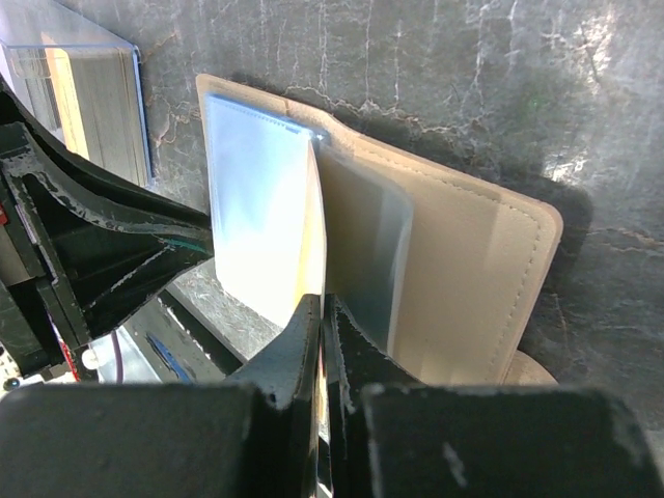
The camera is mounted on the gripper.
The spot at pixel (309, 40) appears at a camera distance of 14.2 cm.
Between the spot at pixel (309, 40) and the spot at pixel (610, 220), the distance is 10.2 cm.
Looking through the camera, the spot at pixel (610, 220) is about 9.0 cm away.
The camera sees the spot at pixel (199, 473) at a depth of 3.0 cm.
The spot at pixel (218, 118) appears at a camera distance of 17.9 cm.
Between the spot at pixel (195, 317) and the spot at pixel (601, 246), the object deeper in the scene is the spot at pixel (195, 317).
